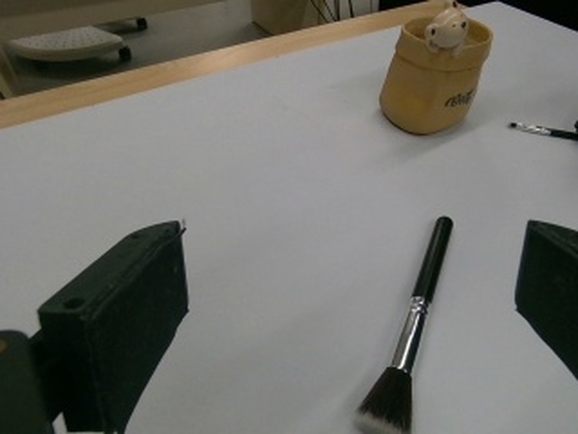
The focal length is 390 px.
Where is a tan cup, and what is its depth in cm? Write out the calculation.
Position in the image: (430, 80)
Edges: (393, 60), (475, 87)
Span in pixels = sqrt((475 - 393)^2 + (87 - 60)^2) = 86 px
Real span ≈ 7.2 cm
Distance from the camera = focal length * real span / span in pixels = 390 * 7.2 / 86 = 32.7 cm
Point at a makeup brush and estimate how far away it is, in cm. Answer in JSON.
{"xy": [383, 413], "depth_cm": 17.1}
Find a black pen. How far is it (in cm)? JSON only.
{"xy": [531, 129], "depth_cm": 35.9}
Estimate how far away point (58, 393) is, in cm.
6.1
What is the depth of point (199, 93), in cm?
38.7
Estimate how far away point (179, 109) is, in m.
0.36
